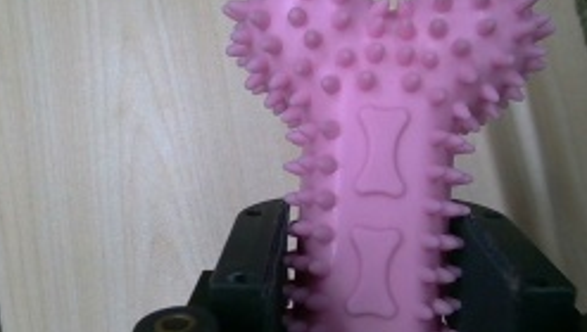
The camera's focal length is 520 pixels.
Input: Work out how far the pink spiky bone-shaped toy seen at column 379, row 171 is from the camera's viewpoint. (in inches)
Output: 3.1 in
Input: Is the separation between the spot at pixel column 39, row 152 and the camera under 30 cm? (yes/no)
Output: yes
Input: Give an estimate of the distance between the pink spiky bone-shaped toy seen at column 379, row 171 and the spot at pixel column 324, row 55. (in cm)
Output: 2.1 cm
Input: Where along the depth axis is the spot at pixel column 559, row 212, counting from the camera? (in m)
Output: 0.185 m
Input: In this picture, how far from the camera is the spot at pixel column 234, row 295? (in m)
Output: 0.068 m
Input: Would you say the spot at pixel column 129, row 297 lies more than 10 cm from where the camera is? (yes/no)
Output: yes
